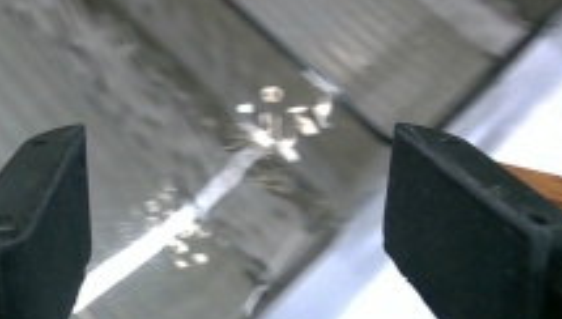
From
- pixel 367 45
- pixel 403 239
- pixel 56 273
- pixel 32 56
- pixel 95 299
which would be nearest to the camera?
pixel 56 273

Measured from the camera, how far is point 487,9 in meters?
0.303

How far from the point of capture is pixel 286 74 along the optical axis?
0.192m

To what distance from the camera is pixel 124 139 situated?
237 millimetres

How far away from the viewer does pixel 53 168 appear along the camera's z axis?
80 millimetres

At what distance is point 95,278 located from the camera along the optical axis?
20.9 cm

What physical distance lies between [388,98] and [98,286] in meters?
0.163

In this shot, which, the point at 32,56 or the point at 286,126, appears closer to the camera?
the point at 286,126

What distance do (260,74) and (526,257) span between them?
0.140 meters

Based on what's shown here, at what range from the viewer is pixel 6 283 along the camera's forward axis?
0.064 metres

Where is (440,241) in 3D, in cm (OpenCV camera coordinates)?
(2.4, 1.2, 9.2)

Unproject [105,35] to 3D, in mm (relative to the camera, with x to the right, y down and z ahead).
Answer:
(-63, -45, 195)

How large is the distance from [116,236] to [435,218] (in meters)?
0.155

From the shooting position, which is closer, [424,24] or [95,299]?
[95,299]

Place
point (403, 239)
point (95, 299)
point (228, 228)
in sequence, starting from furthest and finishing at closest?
point (228, 228) > point (95, 299) > point (403, 239)

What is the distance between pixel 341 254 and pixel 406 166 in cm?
14.7

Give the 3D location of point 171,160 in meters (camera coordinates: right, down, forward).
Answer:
(-0.043, 0.000, 0.219)

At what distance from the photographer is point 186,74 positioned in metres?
0.174

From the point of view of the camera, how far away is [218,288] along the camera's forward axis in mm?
220

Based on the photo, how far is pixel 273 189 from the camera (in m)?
0.176

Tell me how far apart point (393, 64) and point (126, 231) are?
0.527 ft
